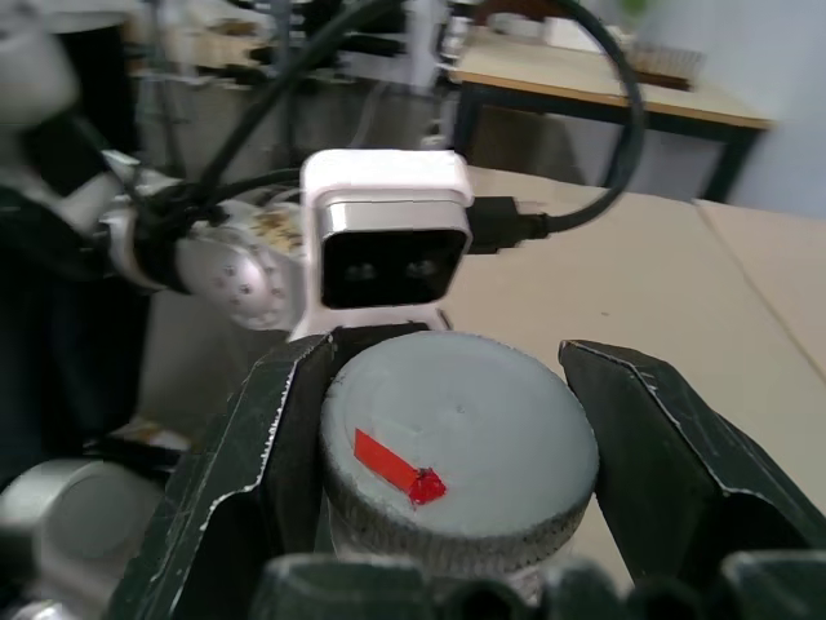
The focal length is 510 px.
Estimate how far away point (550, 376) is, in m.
0.09
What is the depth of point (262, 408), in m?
0.07
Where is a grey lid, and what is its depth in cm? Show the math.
Pixel: (460, 403)
Edges: (325, 452), (596, 452)
Apparent size = 596 - 325 = 271 px
True size: about 4.3 cm
Distance from the camera = focal length * true size / apparent size = 510 * 4.3 / 271 = 8.1 cm
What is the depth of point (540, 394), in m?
0.09
